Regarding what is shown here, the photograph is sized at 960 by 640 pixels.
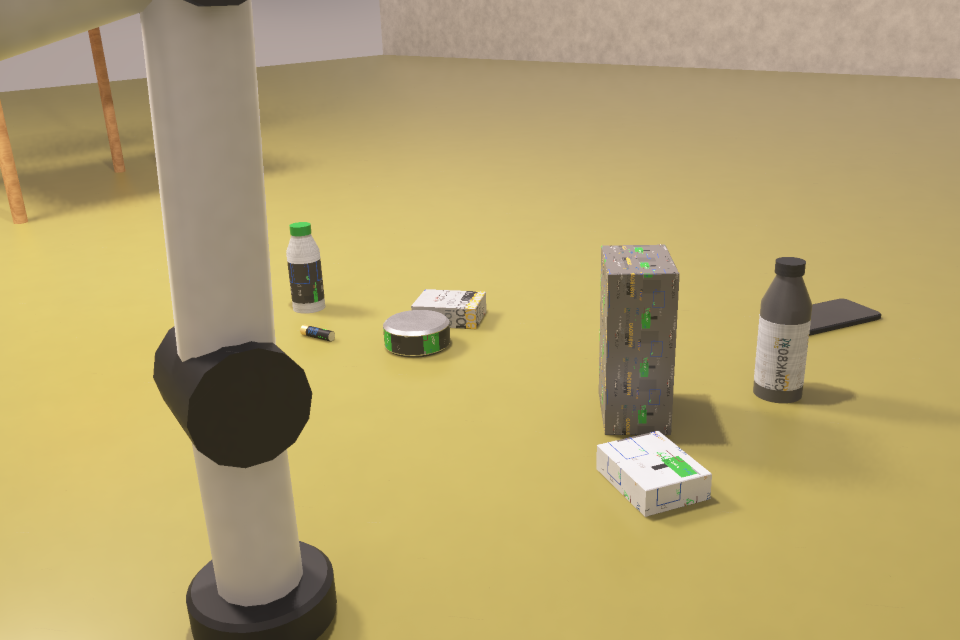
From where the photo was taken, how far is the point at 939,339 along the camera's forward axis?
1073 mm

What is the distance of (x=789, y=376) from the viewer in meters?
0.915

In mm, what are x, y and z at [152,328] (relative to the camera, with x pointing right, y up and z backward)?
(-459, -12, -1202)

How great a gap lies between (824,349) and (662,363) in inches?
12.85

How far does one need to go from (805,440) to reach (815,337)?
28.0 centimetres

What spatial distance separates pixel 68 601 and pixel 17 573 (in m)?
0.068

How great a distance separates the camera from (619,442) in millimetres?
805

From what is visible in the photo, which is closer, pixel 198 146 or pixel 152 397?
pixel 198 146

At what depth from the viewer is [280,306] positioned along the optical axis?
1.269 meters

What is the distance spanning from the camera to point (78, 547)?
0.725 m

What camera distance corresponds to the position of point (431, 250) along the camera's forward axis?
1515mm

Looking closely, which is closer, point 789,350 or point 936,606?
point 936,606

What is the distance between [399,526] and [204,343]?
0.285m

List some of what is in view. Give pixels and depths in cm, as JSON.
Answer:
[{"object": "box", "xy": [454, 306], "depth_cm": 115.6}, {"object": "battery", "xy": [317, 333], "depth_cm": 113.6}]

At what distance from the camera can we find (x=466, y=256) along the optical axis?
147.4 centimetres

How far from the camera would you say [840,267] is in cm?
135.0

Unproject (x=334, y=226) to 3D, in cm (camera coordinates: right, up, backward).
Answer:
(-28.7, 18.5, -169.3)

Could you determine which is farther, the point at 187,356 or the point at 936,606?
the point at 936,606
